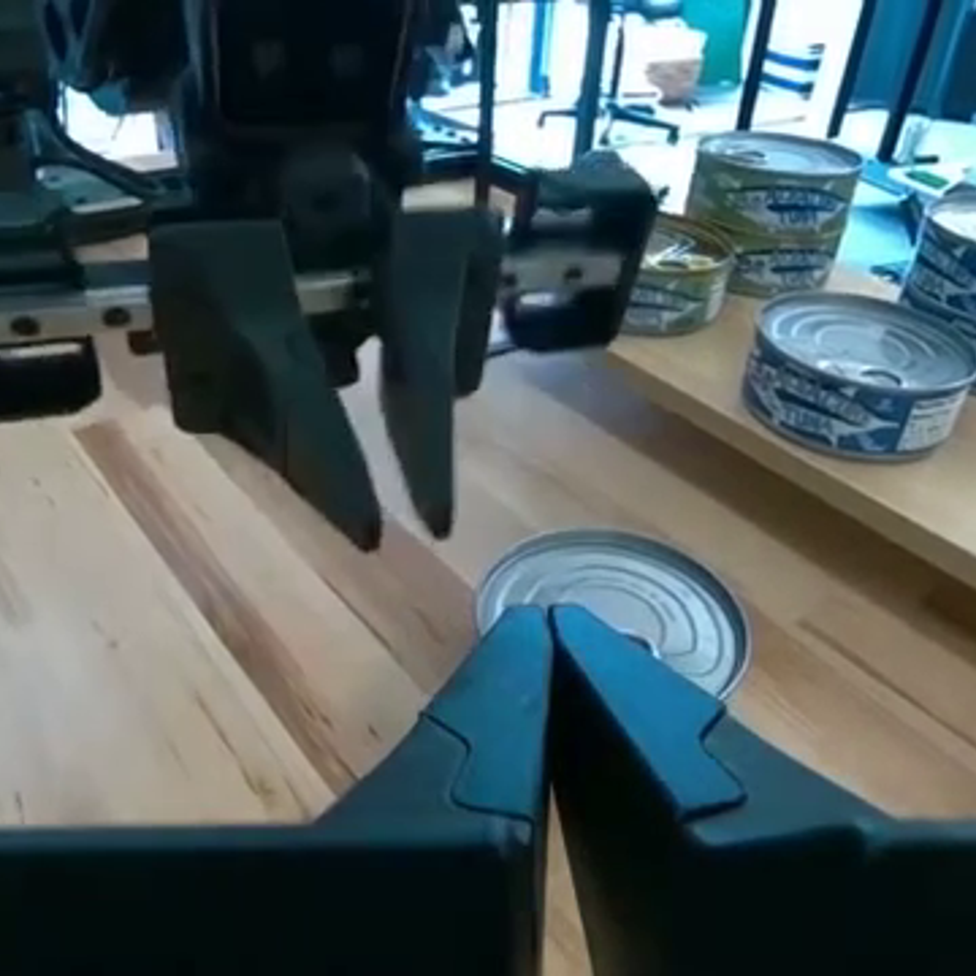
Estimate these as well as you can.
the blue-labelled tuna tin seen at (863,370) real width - 7.7 centimeters
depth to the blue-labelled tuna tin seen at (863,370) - 33.3 centimeters
